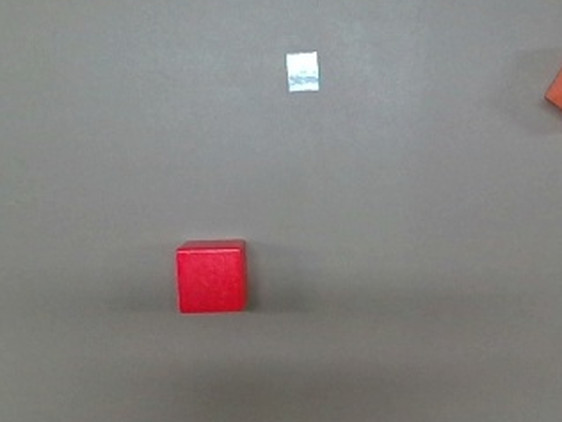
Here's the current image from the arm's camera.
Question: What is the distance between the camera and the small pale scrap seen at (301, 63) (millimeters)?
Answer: Roughly 547 mm from the viewpoint.

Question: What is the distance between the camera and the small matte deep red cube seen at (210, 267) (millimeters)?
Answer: Roughly 518 mm from the viewpoint.

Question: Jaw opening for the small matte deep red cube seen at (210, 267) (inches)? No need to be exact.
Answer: 2 in wide.

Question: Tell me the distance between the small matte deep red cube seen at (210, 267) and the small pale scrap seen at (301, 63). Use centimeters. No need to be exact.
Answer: I'd say 18 cm.

